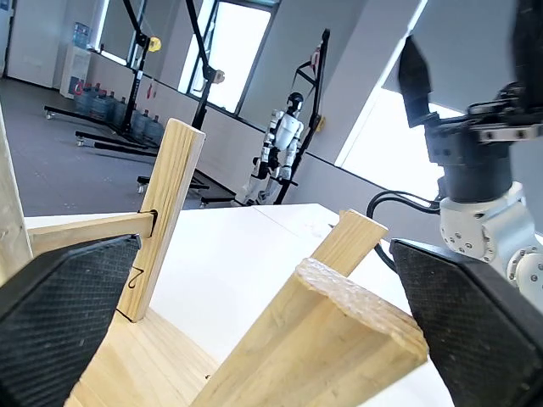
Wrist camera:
Query: What's the camera depth reading for the surface at (265, 387)? [mm]
Result: 101 millimetres.
Query: camera to the surface at (295, 323) distance pls
[mm]
Result: Somewhere near 73 millimetres.
Query: I want the one farther from the camera, the surface at (53, 388) or the surface at (288, 395).
Result: the surface at (288, 395)
Query: Next, the distance between the surface at (288, 395) and the surface at (265, 387). [mm]
Result: Looks like 9 millimetres.
